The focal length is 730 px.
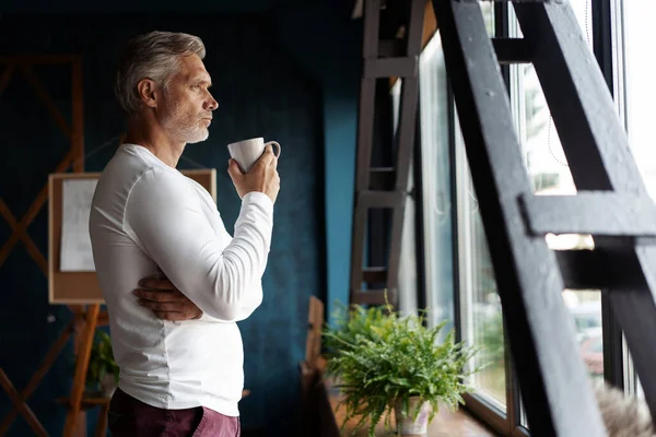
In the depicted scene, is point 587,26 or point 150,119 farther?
point 587,26

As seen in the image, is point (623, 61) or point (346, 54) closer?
point (623, 61)

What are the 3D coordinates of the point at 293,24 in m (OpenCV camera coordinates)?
(-0.24, -1.32, 4.97)

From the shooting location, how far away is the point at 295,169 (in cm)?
525

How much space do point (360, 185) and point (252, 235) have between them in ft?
7.92

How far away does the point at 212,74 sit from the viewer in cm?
524

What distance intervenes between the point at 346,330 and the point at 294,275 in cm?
162

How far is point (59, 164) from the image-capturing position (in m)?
5.02

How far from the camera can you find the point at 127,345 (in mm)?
1200

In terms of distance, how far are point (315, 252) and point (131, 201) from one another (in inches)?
162

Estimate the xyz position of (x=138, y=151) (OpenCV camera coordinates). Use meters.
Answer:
(-0.32, -0.11, 1.22)

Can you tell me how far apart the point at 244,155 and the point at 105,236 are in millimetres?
294

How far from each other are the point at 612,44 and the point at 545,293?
1.11 metres

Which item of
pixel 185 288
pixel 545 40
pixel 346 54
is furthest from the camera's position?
pixel 346 54

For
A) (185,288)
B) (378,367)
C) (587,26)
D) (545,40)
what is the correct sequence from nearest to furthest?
(545,40) → (185,288) → (587,26) → (378,367)

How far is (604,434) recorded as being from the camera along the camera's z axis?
1.96 ft

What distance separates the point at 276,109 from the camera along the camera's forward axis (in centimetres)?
527

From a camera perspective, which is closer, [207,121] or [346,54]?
[207,121]

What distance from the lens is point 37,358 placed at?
5.06 m

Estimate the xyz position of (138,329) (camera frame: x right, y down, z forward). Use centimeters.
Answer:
(-31, 18, 119)

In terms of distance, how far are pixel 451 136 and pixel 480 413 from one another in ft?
3.77

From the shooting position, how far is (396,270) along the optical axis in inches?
147

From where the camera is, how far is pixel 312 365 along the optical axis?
4.25 m
